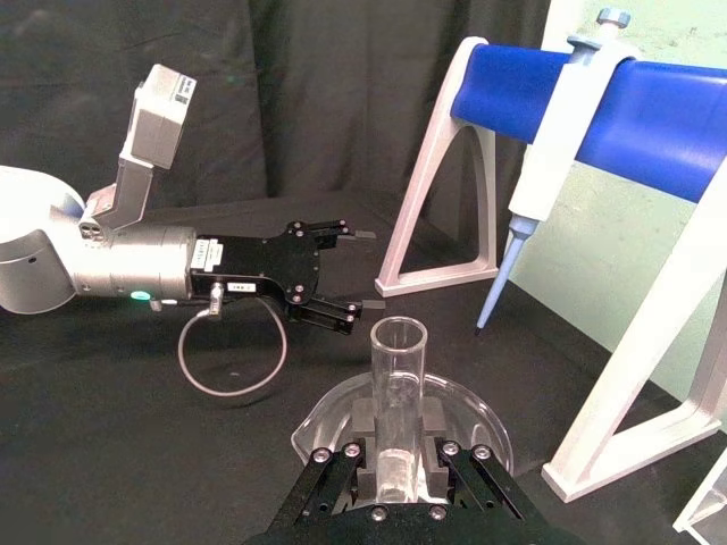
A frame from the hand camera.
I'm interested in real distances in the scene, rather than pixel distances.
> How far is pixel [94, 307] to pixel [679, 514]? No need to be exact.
Roughly 548 mm in a straight line.
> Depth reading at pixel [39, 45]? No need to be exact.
562 mm.
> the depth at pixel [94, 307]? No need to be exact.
It's about 475 mm away.
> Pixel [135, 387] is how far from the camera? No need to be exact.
That's 378 mm.
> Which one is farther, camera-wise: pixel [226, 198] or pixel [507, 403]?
My answer is pixel [226, 198].
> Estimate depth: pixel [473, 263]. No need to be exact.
586 mm, roughly.
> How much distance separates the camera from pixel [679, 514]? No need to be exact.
Close to 305 mm.
